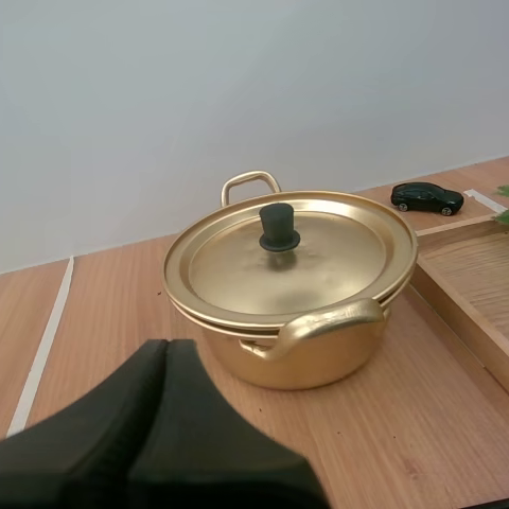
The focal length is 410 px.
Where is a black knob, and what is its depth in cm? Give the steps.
Position in the image: (278, 227)
Endpoints: (279, 203), (279, 251)
Apparent size = 251 − 203 = 48 px
Actual size ≈ 3.3 cm
Distance from the camera = focal length × actual size ÷ apparent size = 410 × 3.3 ÷ 48 = 28.2 cm
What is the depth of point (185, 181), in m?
0.473
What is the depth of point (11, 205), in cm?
46.5
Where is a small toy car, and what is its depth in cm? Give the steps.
Position in the image: (425, 196)
Endpoints: (426, 211), (428, 183)
Apparent size = √((428 − 426)² + (211 − 183)²) = 28 px
Actual size ≈ 3.0 cm
Distance from the camera = focal length × actual size ÷ apparent size = 410 × 3.0 ÷ 28 = 43.9 cm
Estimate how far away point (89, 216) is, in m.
0.482
